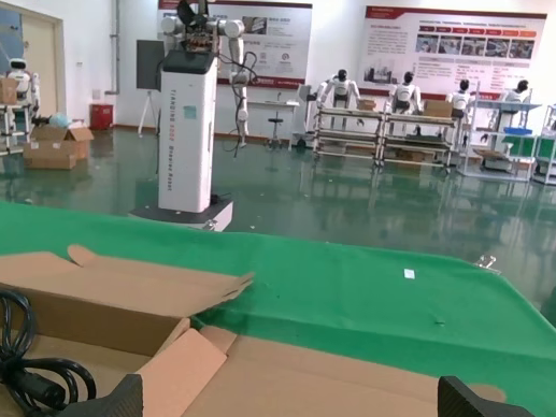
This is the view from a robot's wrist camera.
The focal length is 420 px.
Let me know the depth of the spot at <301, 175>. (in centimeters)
about 507.4 centimeters
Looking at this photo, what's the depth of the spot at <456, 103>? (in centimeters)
about 584.2 centimeters
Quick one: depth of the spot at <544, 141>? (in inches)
about 203.6 inches
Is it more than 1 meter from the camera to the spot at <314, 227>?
yes
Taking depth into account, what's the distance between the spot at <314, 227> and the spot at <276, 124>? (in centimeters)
about 363.6 centimeters
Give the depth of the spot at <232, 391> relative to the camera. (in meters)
about 0.378 meters
